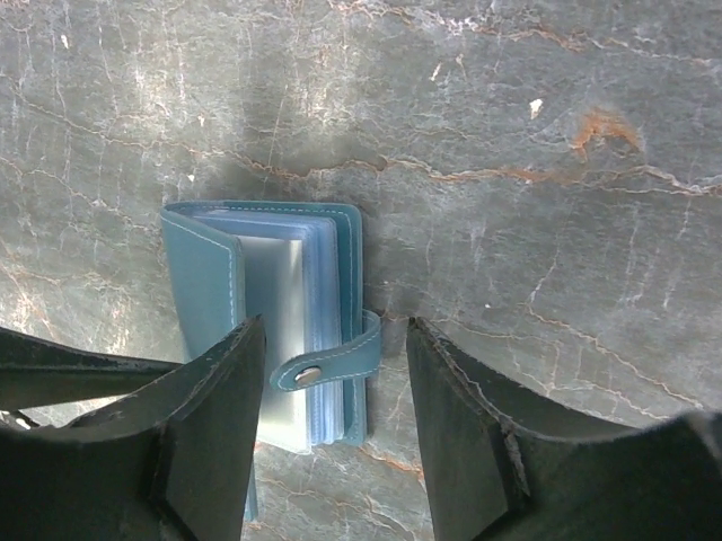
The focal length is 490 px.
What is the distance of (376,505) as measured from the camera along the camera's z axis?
0.728ft

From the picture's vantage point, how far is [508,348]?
18.0 cm

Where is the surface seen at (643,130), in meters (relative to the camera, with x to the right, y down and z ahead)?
(0.083, -0.041, 0.146)

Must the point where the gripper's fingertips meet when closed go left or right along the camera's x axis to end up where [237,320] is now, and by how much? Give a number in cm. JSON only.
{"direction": "left", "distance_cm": 3.5}

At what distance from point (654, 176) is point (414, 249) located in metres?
0.078

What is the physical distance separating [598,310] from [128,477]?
0.154 m

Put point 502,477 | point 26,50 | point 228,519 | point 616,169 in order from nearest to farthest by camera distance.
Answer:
point 502,477 < point 228,519 < point 616,169 < point 26,50

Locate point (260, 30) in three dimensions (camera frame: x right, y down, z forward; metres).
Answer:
(-0.036, -0.086, 0.172)

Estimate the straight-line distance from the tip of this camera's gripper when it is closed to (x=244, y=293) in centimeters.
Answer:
3.8

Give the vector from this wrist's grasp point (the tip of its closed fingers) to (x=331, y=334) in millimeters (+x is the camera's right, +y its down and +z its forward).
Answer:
(-3, 6, 30)

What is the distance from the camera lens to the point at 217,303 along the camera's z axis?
17.1cm

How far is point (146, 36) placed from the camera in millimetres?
187

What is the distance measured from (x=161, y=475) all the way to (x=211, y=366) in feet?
0.123

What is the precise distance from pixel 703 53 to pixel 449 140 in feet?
0.235

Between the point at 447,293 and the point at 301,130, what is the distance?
0.080 m

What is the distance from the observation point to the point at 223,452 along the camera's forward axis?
9.7 centimetres

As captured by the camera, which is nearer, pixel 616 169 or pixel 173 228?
pixel 616 169

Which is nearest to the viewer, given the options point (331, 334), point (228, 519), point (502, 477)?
point (502, 477)

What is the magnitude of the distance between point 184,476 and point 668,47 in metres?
0.160

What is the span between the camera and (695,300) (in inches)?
6.12

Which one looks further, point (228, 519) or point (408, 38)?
point (408, 38)

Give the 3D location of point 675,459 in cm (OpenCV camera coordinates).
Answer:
(2.4, 1.4, 3.8)

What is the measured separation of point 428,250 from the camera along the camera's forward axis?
178 mm

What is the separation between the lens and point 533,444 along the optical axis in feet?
0.186

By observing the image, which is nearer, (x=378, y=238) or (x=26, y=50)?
(x=378, y=238)

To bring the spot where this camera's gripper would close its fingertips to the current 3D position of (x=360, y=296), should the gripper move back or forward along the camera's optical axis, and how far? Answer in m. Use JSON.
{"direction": "forward", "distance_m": 0.036}

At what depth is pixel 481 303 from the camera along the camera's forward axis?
0.178 metres
